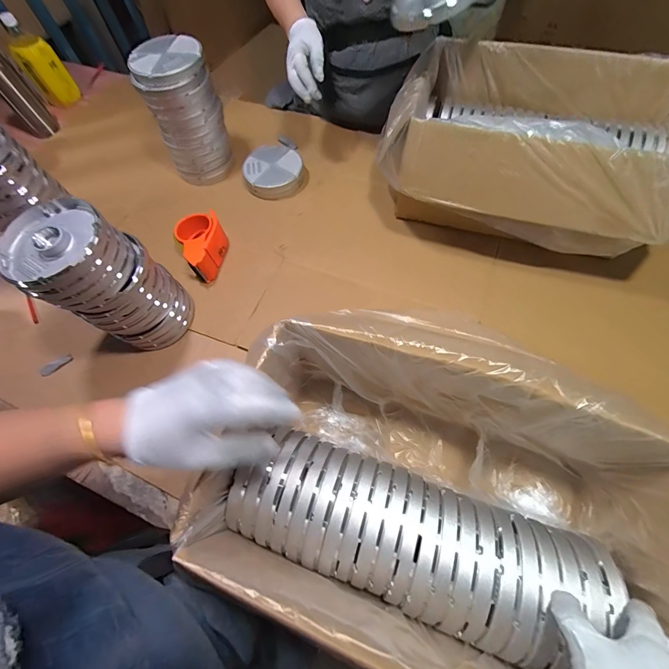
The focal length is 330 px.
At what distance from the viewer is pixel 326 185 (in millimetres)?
742

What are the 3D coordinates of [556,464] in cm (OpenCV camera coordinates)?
(30.8, 18.0, 45.7)

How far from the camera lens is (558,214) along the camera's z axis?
1.717 feet

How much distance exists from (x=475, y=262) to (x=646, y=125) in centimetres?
35.8

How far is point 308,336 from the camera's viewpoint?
39.2cm

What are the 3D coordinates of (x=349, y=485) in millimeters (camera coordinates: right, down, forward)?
(17, 173, 377)

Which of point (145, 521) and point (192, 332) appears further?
point (192, 332)

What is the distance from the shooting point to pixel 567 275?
2.060ft

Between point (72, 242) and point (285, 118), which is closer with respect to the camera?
point (72, 242)

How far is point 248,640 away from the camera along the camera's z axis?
12.97 inches

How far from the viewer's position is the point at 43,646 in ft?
0.52

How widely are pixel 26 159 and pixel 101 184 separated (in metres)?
0.31

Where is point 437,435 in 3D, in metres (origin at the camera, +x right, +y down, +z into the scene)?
(0.159, 0.156, 0.509)

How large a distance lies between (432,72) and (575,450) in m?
0.69

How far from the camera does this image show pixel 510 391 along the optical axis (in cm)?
34.6

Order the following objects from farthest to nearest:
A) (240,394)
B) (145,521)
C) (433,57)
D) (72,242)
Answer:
(433,57)
(145,521)
(72,242)
(240,394)

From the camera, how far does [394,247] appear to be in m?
0.66

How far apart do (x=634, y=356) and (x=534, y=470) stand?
0.28 m

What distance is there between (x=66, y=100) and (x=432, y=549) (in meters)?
1.27

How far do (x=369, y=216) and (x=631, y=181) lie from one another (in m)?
0.42

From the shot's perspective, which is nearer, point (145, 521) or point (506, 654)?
point (506, 654)

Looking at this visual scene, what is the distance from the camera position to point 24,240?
0.44m

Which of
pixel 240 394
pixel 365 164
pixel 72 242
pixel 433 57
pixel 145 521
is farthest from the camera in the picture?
pixel 365 164
